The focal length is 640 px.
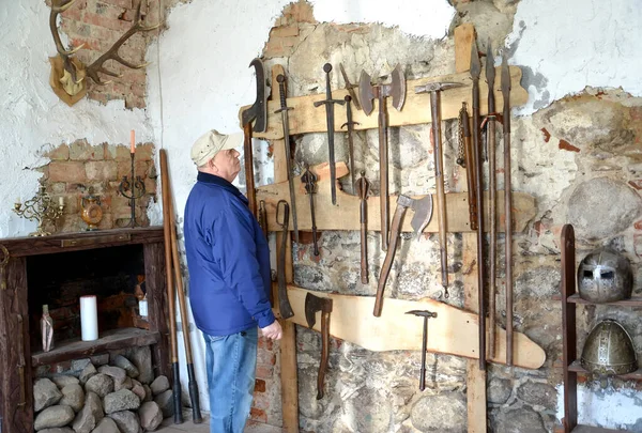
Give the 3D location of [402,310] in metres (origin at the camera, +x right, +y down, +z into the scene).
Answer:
(0.40, 0.46, 3.15)

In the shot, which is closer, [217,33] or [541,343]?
[541,343]

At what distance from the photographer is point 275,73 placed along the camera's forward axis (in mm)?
3555

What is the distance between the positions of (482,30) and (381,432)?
2.06 metres

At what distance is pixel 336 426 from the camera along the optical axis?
3.49m

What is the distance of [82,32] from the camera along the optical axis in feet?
12.4

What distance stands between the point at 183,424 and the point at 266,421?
1.70 ft

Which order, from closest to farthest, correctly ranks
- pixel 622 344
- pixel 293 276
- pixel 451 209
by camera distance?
pixel 622 344 < pixel 451 209 < pixel 293 276

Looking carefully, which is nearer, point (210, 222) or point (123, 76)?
point (210, 222)

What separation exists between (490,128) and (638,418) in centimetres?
137

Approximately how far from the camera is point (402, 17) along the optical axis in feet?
10.3

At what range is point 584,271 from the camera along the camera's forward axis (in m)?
2.52

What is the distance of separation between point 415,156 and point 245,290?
108 cm

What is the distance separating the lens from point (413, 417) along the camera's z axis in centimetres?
321

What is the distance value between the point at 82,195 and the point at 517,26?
2.58 metres

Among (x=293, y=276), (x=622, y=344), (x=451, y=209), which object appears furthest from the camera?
(x=293, y=276)

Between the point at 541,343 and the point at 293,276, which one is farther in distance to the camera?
the point at 293,276

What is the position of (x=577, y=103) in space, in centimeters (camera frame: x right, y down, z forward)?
(109, -48, 272)

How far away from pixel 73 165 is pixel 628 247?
2978mm

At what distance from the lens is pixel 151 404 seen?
380 centimetres

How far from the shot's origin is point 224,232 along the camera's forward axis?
9.05ft

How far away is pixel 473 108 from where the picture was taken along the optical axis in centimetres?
288

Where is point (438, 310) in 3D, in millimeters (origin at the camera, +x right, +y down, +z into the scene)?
(558, 449, 3041)
